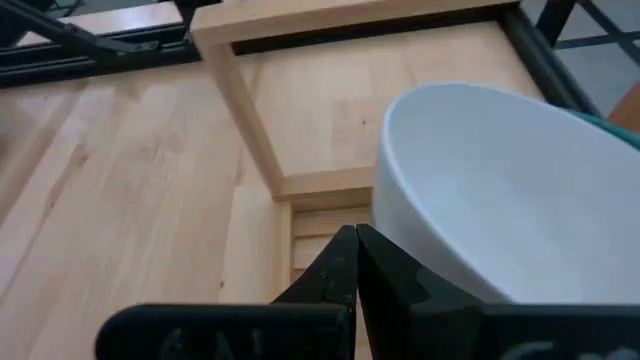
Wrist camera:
- how much to nudge the hand left or right for the white bowl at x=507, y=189
- About 95 millimeters to the right.
